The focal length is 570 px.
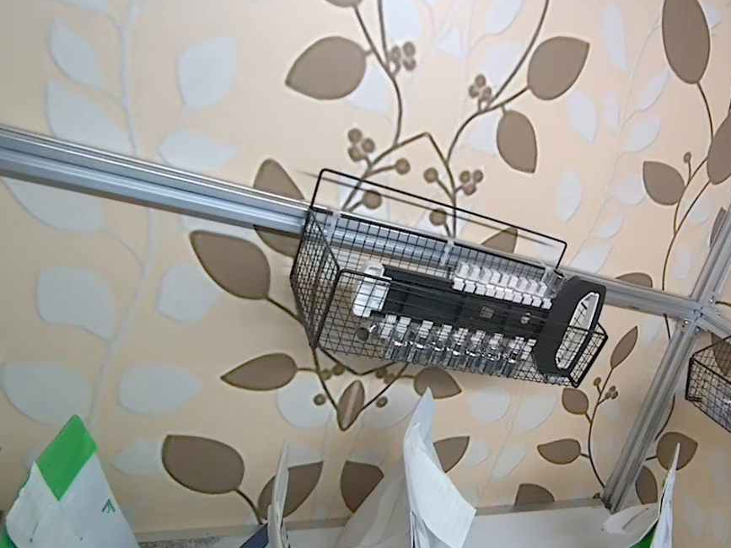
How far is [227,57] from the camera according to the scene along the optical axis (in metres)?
0.64

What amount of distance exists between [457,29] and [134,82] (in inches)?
13.19

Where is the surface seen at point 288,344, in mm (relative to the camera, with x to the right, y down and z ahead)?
(-86, 85, 762)

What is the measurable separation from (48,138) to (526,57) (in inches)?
20.00

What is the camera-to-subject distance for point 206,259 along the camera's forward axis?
0.70 metres

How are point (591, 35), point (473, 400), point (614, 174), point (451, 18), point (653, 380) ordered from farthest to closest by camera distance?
point (653, 380) → point (473, 400) → point (614, 174) → point (591, 35) → point (451, 18)

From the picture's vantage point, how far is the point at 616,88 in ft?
2.47

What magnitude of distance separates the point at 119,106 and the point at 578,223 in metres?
0.57

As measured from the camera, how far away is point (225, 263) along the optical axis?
0.71 meters

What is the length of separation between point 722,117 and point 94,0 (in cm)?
83.0

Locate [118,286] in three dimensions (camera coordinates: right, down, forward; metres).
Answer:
(-0.243, 0.015, 0.689)

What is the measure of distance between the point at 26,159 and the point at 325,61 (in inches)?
11.15

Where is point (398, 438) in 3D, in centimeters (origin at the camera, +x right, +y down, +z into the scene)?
(5.5, 23.4, 86.1)

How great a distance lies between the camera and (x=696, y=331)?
924mm

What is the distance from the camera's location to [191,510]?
0.80 meters

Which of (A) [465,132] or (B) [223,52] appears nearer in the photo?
(B) [223,52]

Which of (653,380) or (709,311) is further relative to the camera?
(653,380)

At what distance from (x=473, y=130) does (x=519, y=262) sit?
0.18 m

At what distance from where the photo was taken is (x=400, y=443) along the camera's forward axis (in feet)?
2.83

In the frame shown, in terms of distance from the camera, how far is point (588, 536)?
0.92 metres

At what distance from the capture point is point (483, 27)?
2.240ft

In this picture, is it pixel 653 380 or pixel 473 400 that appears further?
pixel 653 380

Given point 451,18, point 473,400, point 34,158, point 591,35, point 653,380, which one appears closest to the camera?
point 34,158
